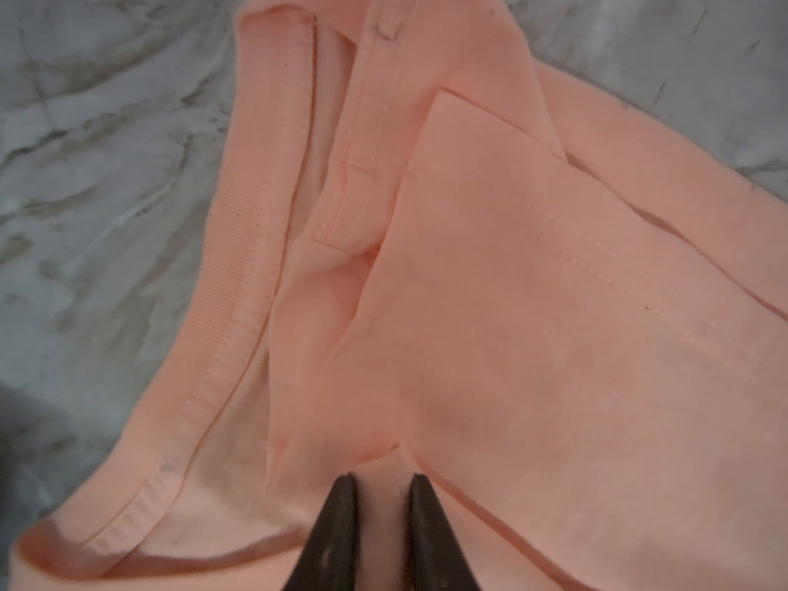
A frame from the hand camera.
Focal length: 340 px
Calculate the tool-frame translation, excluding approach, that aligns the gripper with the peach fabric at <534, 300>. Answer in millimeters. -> 49 millimeters right; 40 millimeters up
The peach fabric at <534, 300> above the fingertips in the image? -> Yes
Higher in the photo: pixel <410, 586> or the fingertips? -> The fingertips
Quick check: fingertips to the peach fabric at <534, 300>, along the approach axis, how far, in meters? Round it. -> About 0.03 meters
